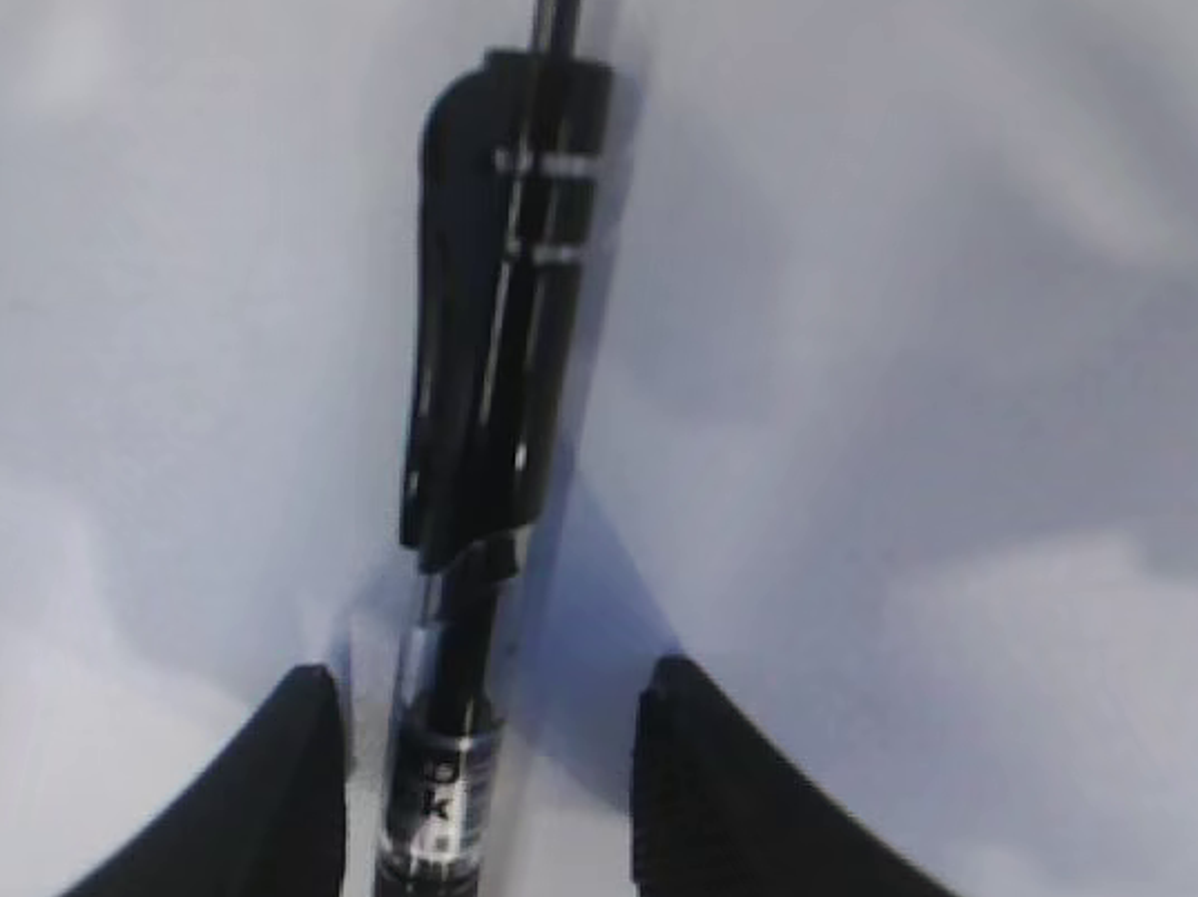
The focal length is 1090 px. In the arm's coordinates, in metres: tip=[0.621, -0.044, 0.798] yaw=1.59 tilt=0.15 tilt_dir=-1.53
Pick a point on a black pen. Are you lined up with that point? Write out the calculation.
Black pen: pixel (514, 139)
Going straight down, the gripper lands at: (484, 693)
Gap right in the image ≈ 0.003 m
Gap up in the image ≈ 0.059 m
Image right, in the arm's axes = (cos(yaw), sin(yaw)) = (cos(1.59), sin(1.59)) = (-0.019, 1.000)
Image up, in the arm's axes = (-sin(yaw), cos(yaw)) = (-1.000, -0.019)
Move = gap right · image right + gap up · image up = 0.003 · (-0.019, 1.000) + 0.059 · (-1.000, -0.019) = (-0.059, 0.002) m
New position = tip + move = (0.621, -0.044) + (-0.059, 0.002) = (0.562, -0.042) m
Distance to move = √((-0.059)² + 0.002²) = 0.059 m
Lined up (within 0.02 m)? 0.059 ≥ 0.02, so no
